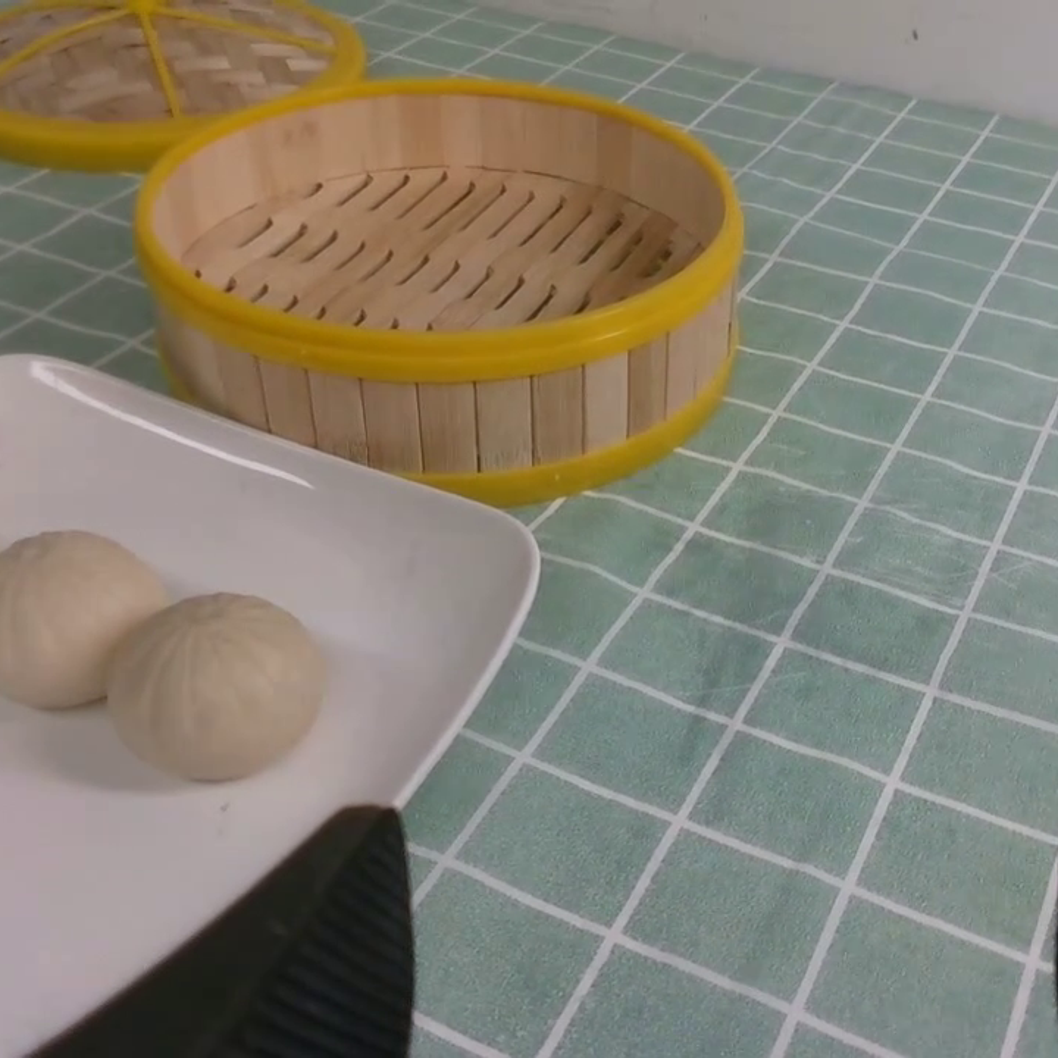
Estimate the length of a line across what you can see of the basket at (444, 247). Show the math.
Real size ~ 20.6 cm
Edge pixels: (142, 265), (734, 312)
Size in pixels = sqrt((734 - 142)**2 + (312 - 265)**2) = 594 px
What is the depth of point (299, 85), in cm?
69.3
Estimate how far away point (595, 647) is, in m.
0.41
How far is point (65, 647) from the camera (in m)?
0.35
